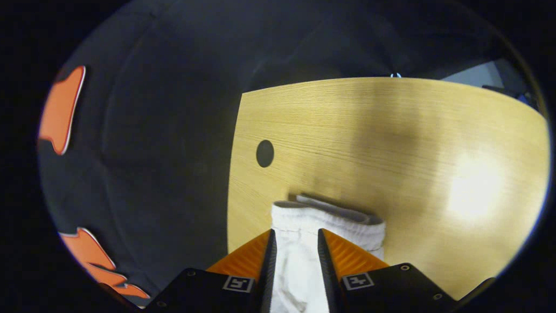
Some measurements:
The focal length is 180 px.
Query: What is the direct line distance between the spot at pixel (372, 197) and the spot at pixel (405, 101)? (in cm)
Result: ~14.3 cm.
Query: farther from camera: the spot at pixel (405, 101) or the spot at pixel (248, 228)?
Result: The spot at pixel (248, 228).
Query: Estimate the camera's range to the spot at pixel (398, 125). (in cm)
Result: ~16.5 cm.
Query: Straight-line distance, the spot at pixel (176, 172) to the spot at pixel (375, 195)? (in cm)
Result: ~38.1 cm.
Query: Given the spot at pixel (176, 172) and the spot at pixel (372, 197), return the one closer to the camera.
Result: The spot at pixel (372, 197).
